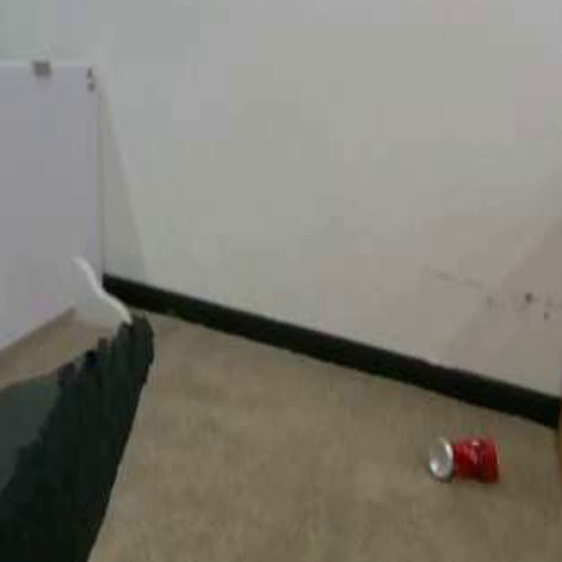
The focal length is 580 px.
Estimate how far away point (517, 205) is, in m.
1.138
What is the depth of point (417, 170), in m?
1.167
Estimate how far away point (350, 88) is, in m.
1.160
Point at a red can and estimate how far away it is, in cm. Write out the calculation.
Pixel: (469, 457)
Endpoints: (428, 459), (496, 459)
Apparent span = 496 − 428 = 68 px
Actual span ≈ 12.0 cm
Depth = focal length × actual span ÷ apparent span = 580 × 12.0 ÷ 68 = 102.4 cm
